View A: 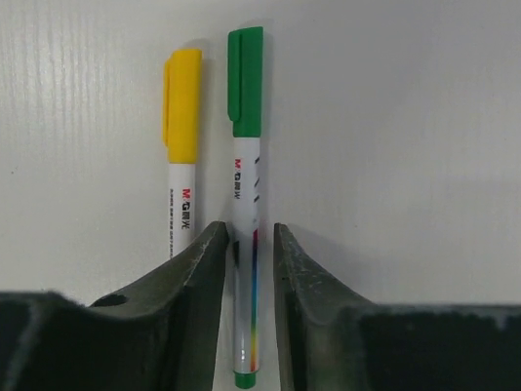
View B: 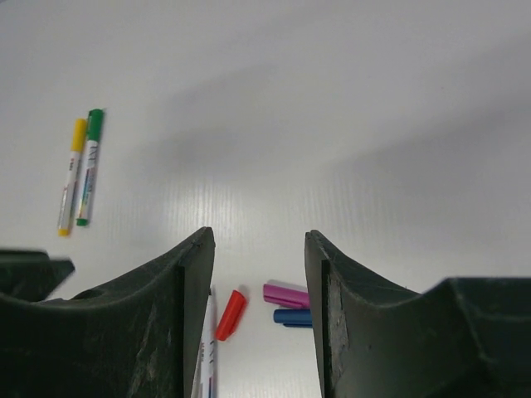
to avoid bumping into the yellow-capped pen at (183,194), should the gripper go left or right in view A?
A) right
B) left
A
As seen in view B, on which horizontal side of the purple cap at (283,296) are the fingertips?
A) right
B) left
B
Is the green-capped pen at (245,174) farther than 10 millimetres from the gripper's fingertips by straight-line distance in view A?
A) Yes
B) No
A
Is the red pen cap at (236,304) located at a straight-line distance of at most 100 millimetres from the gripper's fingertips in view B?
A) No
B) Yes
A
